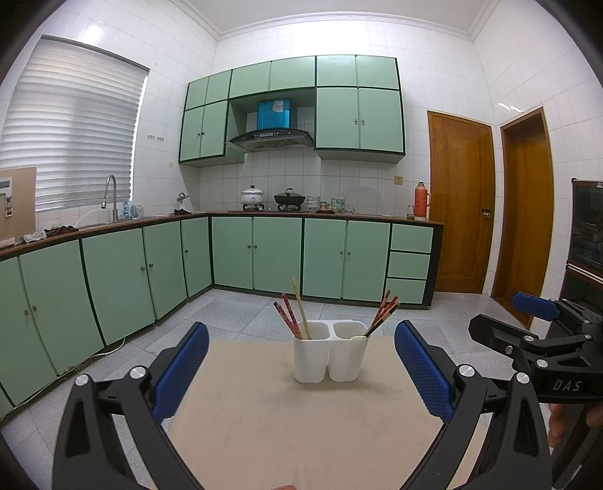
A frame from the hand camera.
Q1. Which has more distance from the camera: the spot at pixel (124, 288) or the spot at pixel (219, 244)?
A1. the spot at pixel (219, 244)

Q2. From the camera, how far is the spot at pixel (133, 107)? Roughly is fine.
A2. roughly 1.4 metres

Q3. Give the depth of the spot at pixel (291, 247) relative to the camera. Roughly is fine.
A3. roughly 2.0 metres

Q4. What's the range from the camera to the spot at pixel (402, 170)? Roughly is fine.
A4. roughly 2.1 metres

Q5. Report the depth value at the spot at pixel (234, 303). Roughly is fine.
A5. roughly 1.9 metres

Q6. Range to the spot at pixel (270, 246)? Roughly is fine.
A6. roughly 2.0 metres

